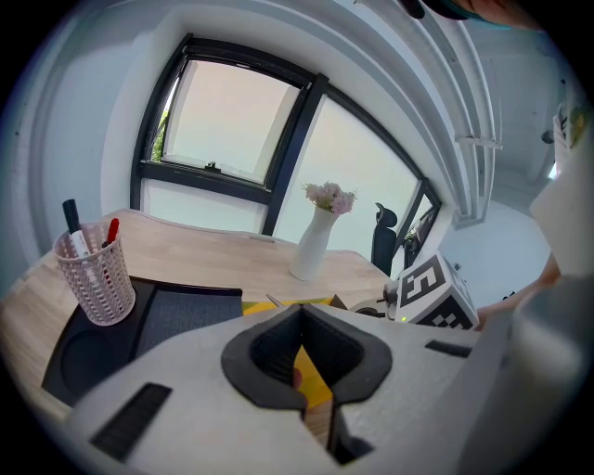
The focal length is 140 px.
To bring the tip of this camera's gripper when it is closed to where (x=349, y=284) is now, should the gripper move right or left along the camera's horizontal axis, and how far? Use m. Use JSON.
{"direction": "right", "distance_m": 0.194}

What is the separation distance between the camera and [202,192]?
0.76 m

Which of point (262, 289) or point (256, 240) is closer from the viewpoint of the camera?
point (262, 289)

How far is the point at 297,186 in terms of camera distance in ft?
3.26

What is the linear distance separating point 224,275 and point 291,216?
79.2 cm

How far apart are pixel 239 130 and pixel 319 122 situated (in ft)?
1.84

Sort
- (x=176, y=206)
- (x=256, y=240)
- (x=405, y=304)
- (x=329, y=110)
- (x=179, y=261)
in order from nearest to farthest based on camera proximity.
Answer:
(x=405, y=304) → (x=179, y=261) → (x=256, y=240) → (x=176, y=206) → (x=329, y=110)

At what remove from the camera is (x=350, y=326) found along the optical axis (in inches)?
2.72

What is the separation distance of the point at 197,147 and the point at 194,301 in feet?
3.44

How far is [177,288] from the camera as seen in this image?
0.18 metres

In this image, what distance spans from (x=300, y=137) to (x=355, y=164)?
0.57m

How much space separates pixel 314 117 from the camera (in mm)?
799

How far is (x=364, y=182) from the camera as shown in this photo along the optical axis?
116.3 centimetres

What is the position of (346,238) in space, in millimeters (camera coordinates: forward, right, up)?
(1366, 484, -18)

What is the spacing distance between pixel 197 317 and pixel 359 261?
33.15 inches

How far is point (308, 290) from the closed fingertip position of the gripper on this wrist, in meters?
0.32

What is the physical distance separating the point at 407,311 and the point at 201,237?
1.928 ft

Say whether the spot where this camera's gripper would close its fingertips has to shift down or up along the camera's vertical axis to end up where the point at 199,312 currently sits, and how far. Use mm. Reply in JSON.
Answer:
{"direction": "down", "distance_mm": 59}

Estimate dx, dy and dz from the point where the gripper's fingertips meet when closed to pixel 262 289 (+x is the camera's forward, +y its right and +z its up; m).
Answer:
(0.239, -0.103, -0.086)

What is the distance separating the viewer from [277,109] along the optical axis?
767 mm

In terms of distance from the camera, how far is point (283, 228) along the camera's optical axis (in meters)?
1.09

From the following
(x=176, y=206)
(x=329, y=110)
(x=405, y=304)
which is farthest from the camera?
(x=329, y=110)

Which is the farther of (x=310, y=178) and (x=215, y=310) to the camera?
(x=310, y=178)

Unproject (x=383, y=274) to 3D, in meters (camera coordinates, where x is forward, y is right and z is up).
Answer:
(0.753, 0.512, -0.223)

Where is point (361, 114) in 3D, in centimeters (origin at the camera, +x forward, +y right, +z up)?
(82.0, 48.4, 94.5)

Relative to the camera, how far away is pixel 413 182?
1.39 meters
